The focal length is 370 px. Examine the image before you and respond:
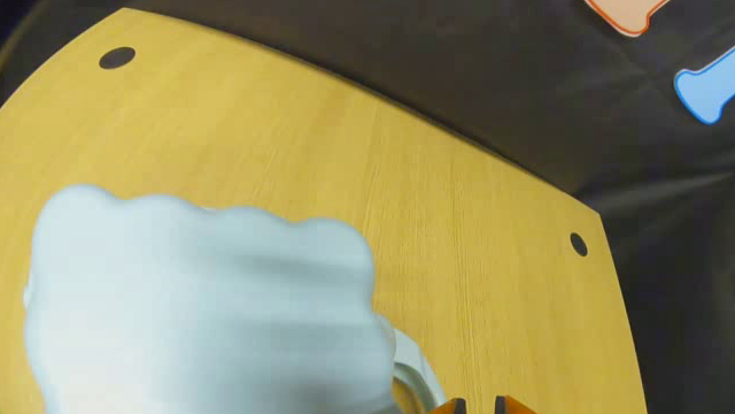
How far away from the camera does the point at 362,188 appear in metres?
0.45

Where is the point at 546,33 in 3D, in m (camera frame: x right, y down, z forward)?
(0.217, -0.281, 0.412)

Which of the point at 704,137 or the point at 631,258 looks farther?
the point at 631,258

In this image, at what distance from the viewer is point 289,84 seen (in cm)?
50.1

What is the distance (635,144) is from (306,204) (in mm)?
589

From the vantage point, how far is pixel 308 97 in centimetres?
50.4

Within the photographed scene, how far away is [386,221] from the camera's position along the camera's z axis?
437mm

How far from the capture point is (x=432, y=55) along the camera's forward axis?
0.48 meters

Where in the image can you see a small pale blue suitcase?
(198, 360)

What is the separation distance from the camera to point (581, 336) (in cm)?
47.1

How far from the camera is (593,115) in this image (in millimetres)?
514

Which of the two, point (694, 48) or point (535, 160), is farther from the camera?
point (535, 160)

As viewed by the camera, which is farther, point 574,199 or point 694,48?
point 574,199

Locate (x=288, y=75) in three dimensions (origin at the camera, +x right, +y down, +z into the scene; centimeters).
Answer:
(-12.9, -21.8, 51.0)

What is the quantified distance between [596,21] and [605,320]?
57.7 centimetres

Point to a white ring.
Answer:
(415, 383)

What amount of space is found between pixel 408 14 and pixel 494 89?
0.19 meters

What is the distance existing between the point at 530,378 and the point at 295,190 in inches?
15.03

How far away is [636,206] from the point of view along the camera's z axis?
67.9cm
